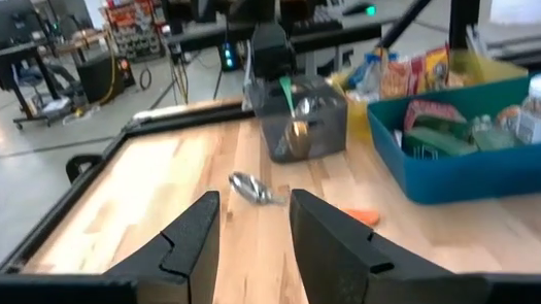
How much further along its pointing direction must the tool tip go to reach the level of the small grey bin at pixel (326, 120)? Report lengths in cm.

39.0 centimetres

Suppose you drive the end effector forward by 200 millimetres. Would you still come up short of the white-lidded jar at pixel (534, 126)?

Yes

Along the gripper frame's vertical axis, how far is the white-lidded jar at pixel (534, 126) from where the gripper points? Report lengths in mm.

Down: 47 millimetres

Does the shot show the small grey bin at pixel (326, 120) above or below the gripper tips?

Above

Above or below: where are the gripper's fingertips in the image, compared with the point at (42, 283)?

Above

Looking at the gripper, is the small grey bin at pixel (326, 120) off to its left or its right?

Right

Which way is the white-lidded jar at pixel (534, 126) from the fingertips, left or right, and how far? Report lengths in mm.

Right: 325 millimetres

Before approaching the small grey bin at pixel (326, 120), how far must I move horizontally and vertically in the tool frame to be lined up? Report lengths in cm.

Right: 14.1 centimetres; down: 8.0 centimetres

